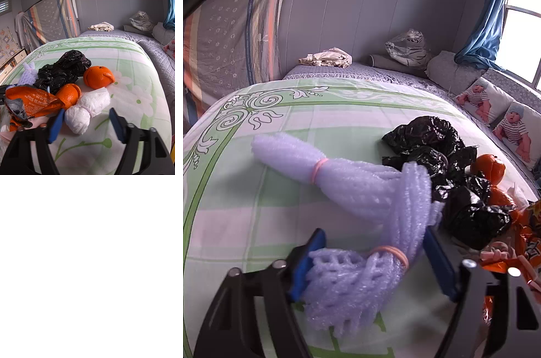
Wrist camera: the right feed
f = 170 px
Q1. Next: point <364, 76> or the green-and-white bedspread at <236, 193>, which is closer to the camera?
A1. green-and-white bedspread at <236, 193>

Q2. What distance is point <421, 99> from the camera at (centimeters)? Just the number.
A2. 39.8

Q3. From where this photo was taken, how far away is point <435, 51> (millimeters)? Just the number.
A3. 1563

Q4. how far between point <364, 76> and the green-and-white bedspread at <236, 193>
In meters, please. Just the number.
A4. 1.215

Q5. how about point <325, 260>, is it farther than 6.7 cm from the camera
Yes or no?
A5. Yes.

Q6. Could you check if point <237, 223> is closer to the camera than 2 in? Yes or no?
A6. No.

